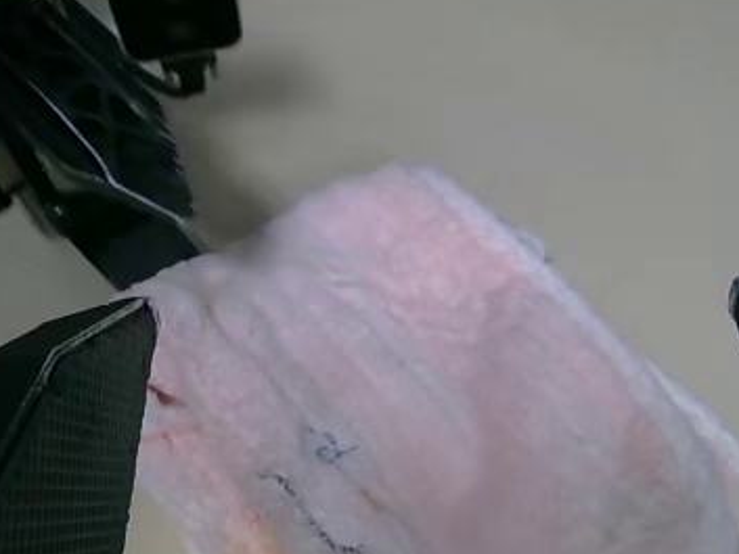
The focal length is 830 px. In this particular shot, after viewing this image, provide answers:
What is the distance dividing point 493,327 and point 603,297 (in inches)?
2.00

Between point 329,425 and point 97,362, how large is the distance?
155 mm

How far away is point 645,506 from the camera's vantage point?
0.227 meters

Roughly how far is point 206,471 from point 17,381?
0.513 ft

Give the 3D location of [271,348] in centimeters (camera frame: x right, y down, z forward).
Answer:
(-2.9, 2.1, 24.5)

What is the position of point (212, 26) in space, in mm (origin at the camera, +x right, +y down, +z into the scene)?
(-52, -84, 273)

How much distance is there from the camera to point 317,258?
10.91 inches

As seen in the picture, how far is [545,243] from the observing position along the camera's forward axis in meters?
0.306

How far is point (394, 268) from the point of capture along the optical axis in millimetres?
276

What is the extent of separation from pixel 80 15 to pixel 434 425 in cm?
15.7

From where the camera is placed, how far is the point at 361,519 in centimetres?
21.6

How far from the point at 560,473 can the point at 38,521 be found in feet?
0.607

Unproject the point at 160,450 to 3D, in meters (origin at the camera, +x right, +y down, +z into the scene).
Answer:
(-0.057, 0.048, 0.226)

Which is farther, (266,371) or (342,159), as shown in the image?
(342,159)

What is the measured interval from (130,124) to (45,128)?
22 millimetres

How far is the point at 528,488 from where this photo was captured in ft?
0.747

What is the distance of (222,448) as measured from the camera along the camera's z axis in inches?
8.83

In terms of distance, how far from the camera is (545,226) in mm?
312

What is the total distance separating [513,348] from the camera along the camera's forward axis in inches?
10.27

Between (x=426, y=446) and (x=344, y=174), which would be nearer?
(x=426, y=446)
